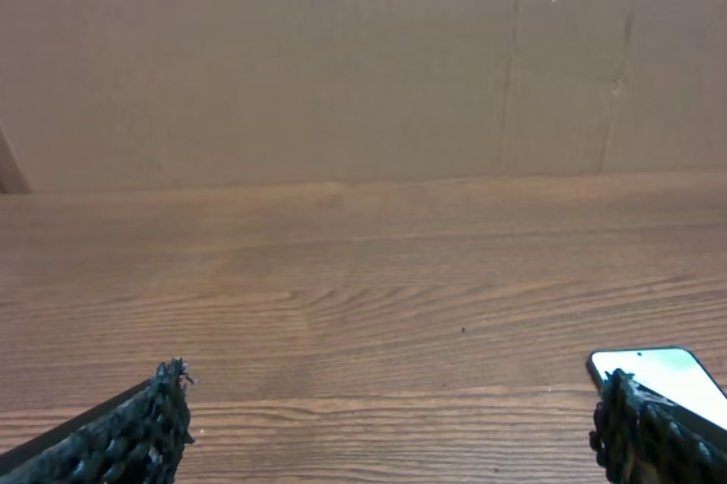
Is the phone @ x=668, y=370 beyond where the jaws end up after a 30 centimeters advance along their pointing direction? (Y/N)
N
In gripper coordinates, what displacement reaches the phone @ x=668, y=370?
Move the gripper 187 millimeters right, 139 millimeters down and 160 millimeters forward.
